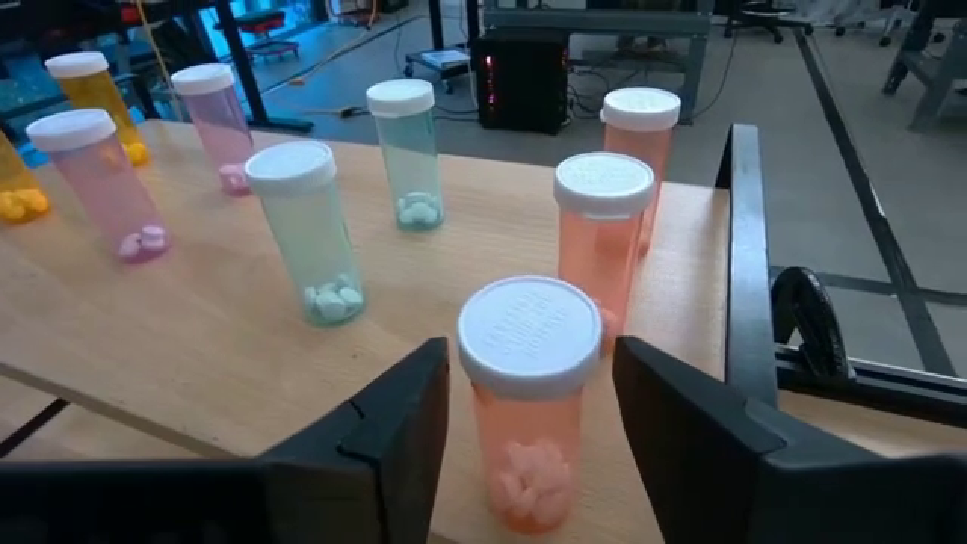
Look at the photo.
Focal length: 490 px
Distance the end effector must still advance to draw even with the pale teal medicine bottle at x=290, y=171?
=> 0.049 metres
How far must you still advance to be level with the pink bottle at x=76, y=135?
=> 0.093 metres
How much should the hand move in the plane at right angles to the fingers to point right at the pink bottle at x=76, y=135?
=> left 0.168 metres / up 0.040 metres
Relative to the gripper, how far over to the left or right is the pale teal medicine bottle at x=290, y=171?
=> left 0.070 metres
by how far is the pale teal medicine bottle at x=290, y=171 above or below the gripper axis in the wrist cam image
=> up 0.033 metres
